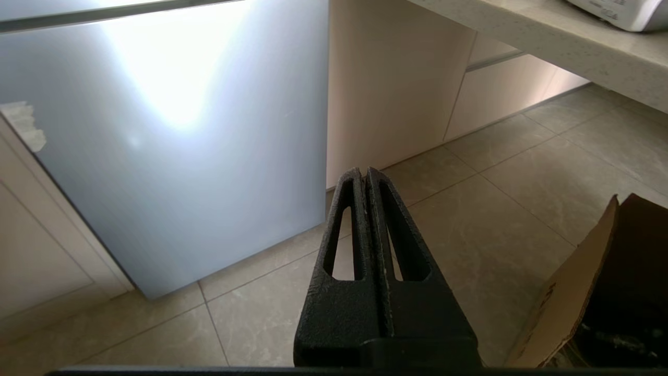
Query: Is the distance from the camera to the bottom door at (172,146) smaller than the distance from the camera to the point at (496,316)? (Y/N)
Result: Y
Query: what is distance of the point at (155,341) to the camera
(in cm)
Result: approx. 94.9 cm
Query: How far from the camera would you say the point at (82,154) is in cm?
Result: approx. 65.2 cm
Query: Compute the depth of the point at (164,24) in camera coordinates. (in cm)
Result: approx. 59.4 cm
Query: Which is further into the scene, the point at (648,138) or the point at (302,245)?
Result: the point at (648,138)
